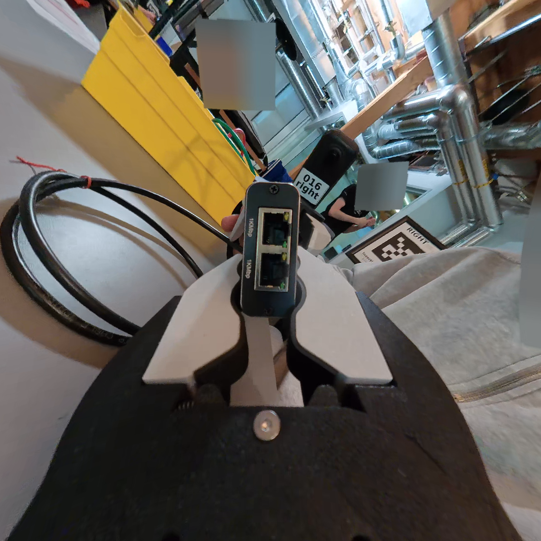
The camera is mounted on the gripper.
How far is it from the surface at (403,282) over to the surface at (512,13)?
Straight line: 301.9 cm.
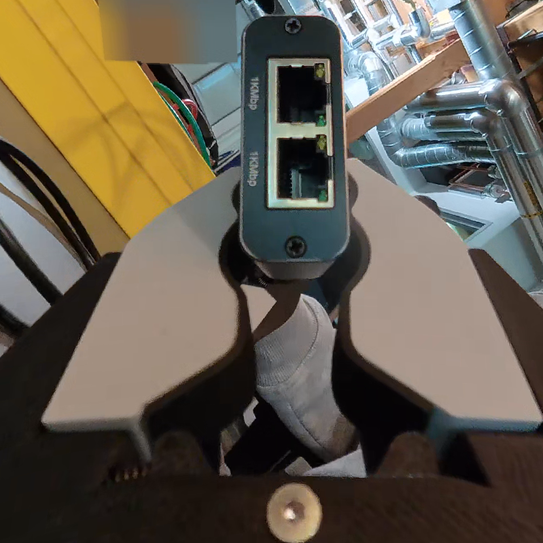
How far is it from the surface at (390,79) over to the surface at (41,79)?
Straight line: 435.3 cm.
